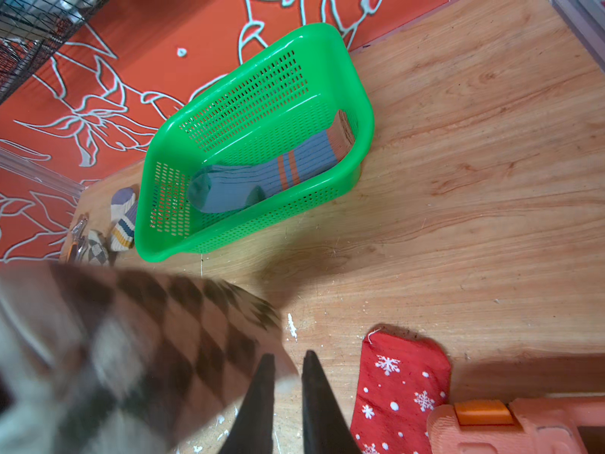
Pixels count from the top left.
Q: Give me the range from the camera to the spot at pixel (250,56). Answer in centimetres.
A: 47.9 centimeters
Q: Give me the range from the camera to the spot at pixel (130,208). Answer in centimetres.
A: 56.5 centimeters
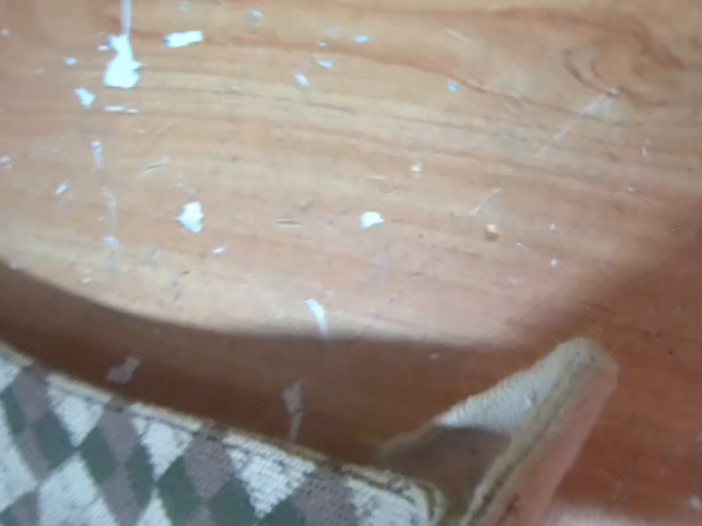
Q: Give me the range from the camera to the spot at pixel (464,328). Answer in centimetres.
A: 13.2 centimeters
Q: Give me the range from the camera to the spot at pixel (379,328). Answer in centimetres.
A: 14.2 centimeters
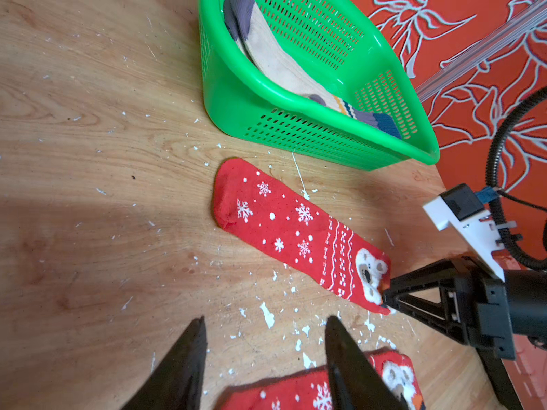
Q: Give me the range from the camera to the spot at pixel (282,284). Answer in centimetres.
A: 22.3 centimeters
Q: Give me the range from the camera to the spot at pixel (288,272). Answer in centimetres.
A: 23.3 centimeters
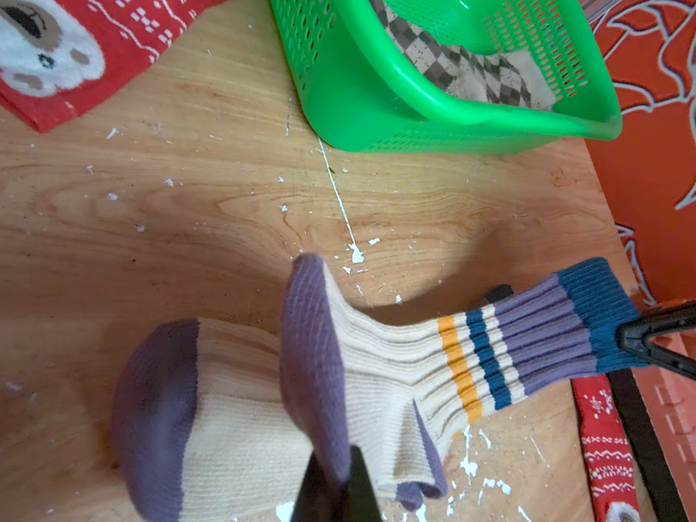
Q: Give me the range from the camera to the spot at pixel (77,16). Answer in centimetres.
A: 16.5 centimeters
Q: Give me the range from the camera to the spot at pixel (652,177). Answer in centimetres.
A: 59.2 centimeters
